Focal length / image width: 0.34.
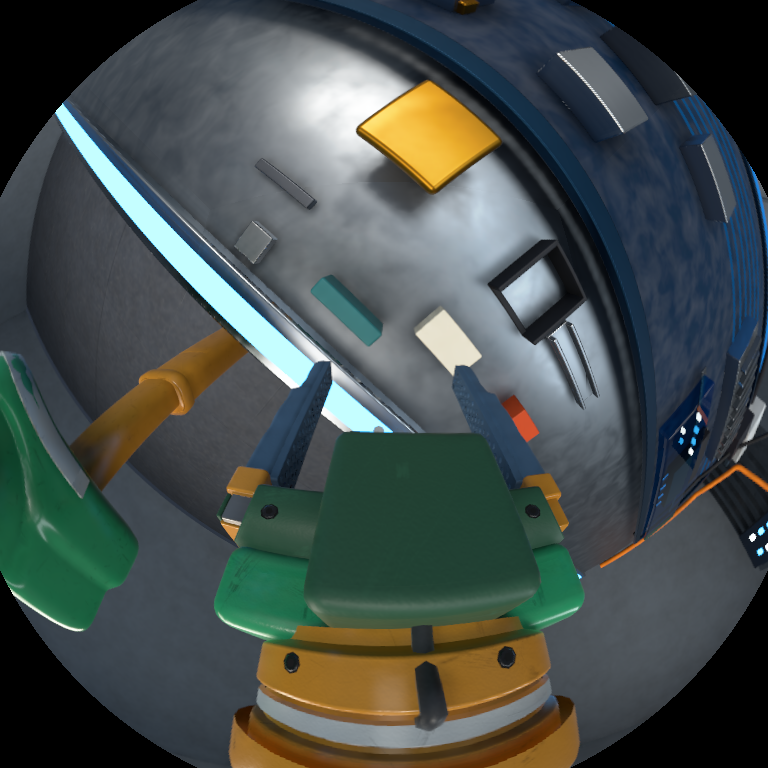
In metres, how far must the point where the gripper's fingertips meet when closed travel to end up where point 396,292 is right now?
0.13

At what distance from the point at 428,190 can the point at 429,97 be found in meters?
0.09

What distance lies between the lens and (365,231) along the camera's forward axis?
229 millimetres

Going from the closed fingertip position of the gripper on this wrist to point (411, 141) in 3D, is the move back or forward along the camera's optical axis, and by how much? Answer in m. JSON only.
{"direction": "back", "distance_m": 0.033}

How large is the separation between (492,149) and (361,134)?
0.11 metres

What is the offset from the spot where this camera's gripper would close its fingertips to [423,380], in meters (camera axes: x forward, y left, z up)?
(0.140, -0.042, -0.002)

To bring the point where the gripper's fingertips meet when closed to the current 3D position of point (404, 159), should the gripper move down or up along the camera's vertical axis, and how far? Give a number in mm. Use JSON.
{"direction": "up", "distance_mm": 166}

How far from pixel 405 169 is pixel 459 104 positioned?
8.5 centimetres

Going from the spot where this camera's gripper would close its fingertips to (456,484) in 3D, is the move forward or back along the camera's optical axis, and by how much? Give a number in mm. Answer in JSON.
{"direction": "back", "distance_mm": 130}

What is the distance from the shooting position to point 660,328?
206mm

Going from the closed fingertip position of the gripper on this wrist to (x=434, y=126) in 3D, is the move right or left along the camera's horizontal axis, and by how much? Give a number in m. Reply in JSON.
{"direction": "right", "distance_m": 0.034}

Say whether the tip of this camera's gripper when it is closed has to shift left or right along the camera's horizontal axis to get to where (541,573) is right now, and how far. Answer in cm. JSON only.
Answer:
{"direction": "right", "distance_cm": 2.8}

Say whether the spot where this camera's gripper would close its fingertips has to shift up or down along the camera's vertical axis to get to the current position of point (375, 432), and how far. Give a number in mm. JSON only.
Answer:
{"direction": "down", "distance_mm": 16}

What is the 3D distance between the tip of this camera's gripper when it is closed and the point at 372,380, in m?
0.14

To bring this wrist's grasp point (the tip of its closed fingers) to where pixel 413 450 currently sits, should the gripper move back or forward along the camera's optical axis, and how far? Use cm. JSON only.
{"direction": "back", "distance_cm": 12.3}

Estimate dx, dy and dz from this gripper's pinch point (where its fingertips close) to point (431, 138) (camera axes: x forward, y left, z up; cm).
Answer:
(-3.5, -3.1, 18.5)

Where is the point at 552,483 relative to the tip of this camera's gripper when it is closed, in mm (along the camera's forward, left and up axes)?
(-97, -53, -41)

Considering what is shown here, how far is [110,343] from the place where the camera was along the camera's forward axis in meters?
1.20

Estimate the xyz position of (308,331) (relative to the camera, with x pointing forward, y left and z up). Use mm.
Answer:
(265, 81, 56)

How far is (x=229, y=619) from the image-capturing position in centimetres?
2.8
